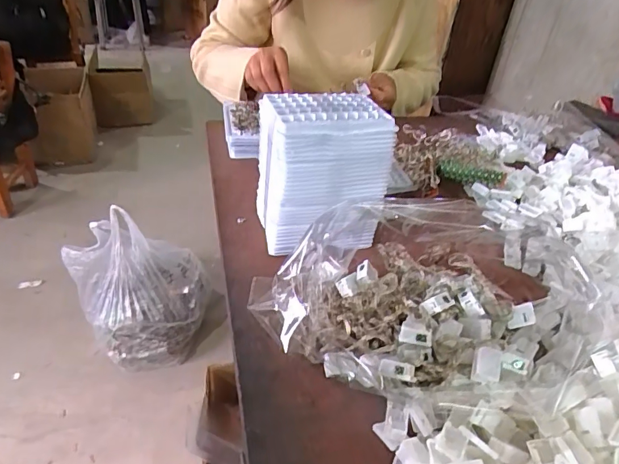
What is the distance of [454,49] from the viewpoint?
4.570ft

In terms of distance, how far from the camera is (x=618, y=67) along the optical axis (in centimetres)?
102.4

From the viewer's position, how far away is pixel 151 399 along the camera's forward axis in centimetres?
115.5

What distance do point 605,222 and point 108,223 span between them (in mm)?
1073

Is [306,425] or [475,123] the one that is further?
[475,123]

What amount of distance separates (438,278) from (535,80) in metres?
0.982

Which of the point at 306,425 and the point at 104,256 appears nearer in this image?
the point at 306,425

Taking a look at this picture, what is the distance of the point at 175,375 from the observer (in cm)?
121.7

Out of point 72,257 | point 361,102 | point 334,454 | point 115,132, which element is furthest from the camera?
point 115,132

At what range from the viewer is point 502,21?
1.330m

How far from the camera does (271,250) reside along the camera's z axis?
0.523 m

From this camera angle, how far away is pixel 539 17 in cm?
116.9

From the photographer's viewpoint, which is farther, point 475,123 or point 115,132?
point 115,132

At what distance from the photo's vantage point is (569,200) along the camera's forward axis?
64.8 cm

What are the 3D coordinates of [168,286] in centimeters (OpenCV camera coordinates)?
(-38.5, 15.0, 124.4)

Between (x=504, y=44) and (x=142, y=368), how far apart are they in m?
1.369

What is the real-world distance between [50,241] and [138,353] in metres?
0.660

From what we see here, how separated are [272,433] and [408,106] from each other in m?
0.840

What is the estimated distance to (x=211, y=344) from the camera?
134.7cm

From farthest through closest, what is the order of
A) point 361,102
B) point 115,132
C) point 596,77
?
point 115,132 > point 596,77 > point 361,102

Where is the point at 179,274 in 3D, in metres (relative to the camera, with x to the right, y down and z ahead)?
(-0.362, 0.118, 1.271)

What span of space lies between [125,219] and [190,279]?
25.0cm

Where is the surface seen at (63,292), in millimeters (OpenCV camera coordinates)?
(-763, 190, 1417)
